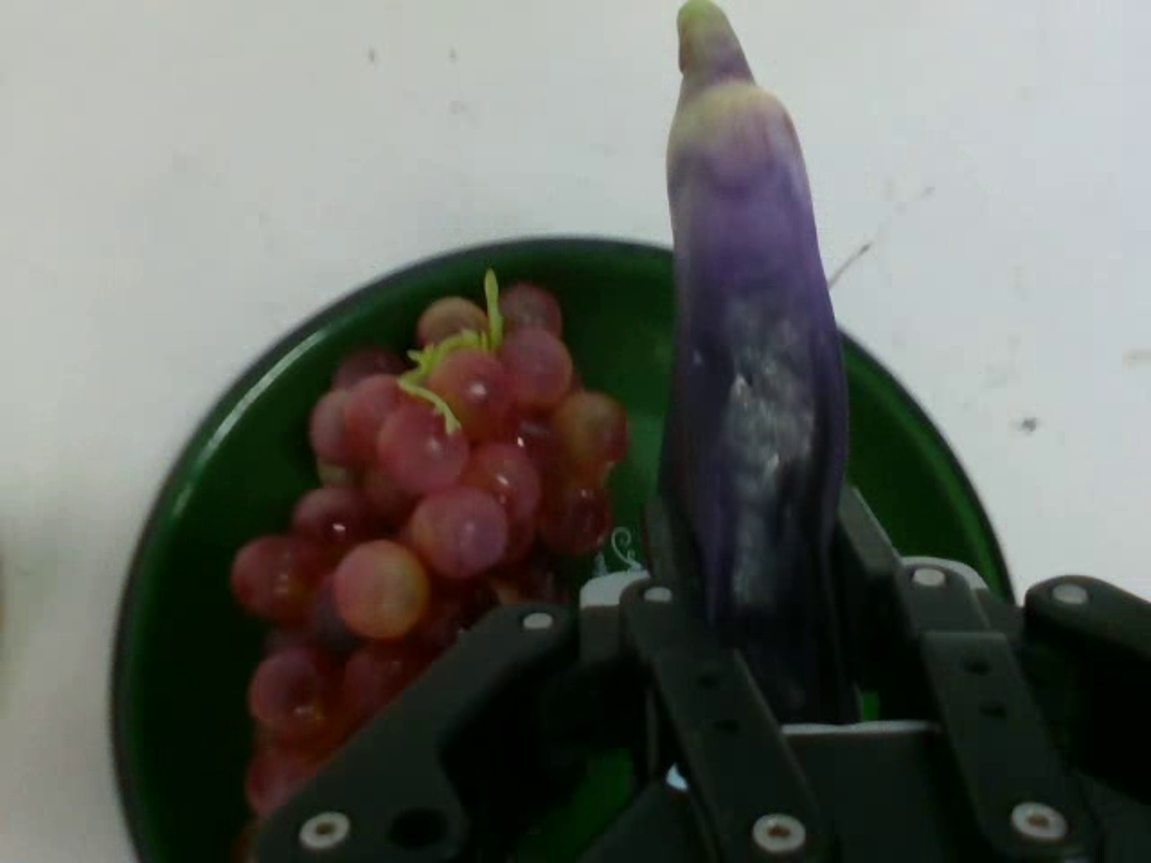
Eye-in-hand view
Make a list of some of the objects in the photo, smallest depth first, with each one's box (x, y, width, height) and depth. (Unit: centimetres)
1. red grape bunch: [230, 271, 399, 545]; 23.8 cm
2. green plate: [112, 239, 899, 624]; 27.0 cm

